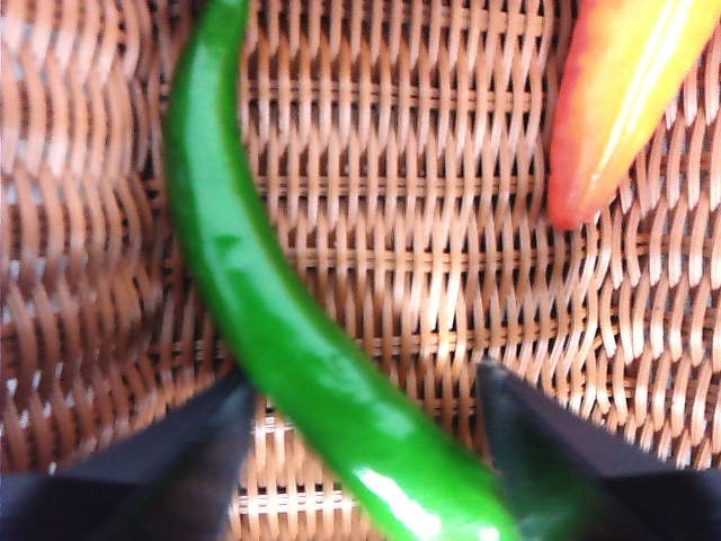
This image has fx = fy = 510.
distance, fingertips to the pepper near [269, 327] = 35 millimetres
